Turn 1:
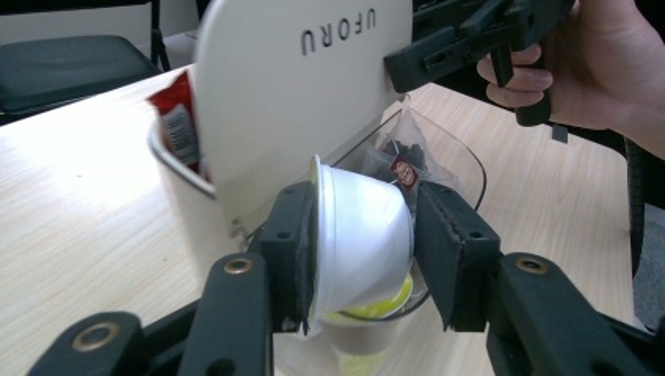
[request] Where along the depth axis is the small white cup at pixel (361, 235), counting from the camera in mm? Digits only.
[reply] 84
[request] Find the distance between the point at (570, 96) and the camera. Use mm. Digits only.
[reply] 242
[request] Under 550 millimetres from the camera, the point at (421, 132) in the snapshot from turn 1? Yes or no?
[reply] yes
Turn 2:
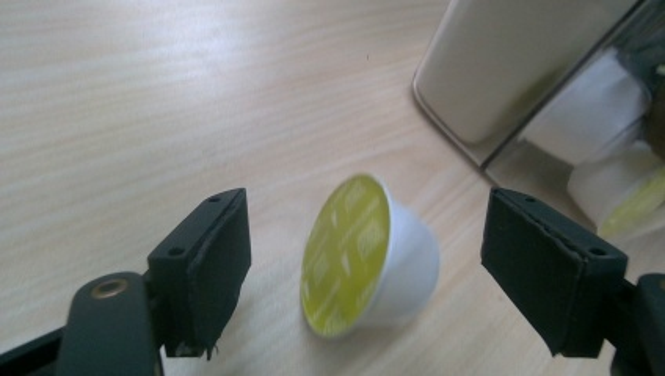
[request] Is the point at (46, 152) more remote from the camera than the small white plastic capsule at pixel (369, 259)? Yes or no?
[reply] yes
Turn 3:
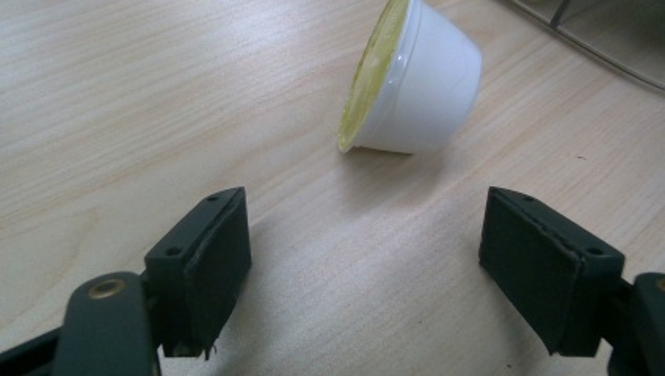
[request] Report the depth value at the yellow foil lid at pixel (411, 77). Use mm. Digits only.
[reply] 91
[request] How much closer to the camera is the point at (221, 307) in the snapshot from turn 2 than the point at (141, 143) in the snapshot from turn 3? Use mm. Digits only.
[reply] 52
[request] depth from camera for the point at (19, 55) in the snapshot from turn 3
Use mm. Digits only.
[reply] 151
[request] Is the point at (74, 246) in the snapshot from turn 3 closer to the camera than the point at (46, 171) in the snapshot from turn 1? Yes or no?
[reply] yes
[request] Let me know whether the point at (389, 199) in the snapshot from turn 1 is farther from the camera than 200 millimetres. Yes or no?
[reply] no
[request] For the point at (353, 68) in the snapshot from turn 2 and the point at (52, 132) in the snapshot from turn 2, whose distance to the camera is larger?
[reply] point at (353, 68) in the snapshot from turn 2
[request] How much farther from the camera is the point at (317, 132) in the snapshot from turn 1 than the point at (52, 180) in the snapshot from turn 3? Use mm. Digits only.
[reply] 43
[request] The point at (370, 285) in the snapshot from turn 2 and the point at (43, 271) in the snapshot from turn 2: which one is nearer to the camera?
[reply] point at (370, 285) in the snapshot from turn 2
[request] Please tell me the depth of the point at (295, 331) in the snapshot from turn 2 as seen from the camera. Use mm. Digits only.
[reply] 123
